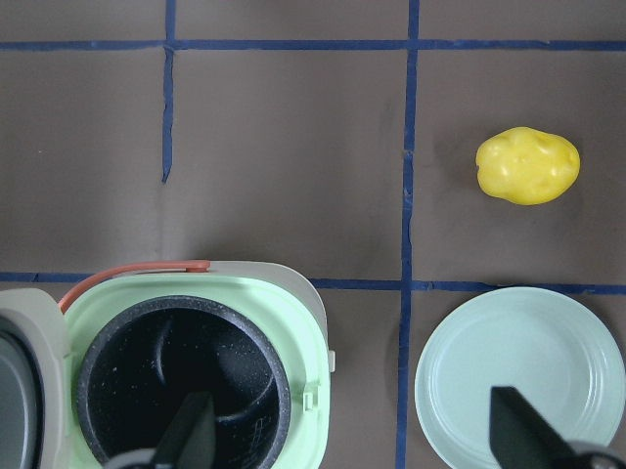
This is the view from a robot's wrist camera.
Does the surface at (407, 337) sit beyond the 0.6 metres mark from the camera?
no
does the surface at (161, 410) sit closer to the lens than the surface at (187, 167) does
yes
So how far away from us is the surface at (22, 128) in this picture (m)?
0.468
How far is it from the surface at (187, 167) over to the surface at (22, 128) (m)?
0.180
